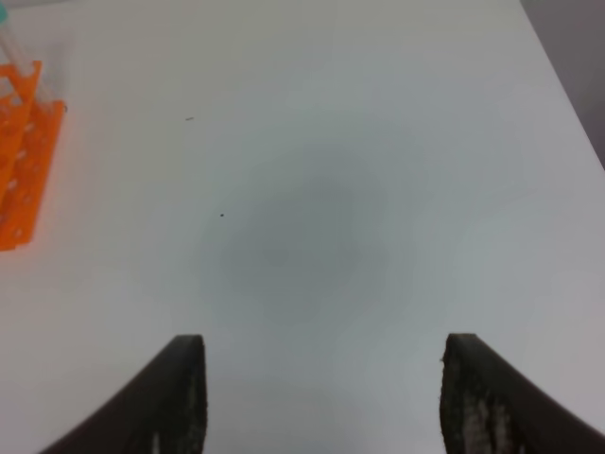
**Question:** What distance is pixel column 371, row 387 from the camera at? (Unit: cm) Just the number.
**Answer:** 37.9

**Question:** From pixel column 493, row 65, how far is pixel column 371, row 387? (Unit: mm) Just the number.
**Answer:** 342

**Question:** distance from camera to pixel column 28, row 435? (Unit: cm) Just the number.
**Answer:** 8.5

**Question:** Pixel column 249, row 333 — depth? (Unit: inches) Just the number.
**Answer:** 16.1

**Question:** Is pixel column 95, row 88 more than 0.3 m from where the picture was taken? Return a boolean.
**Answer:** True

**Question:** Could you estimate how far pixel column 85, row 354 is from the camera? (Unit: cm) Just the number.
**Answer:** 10.6

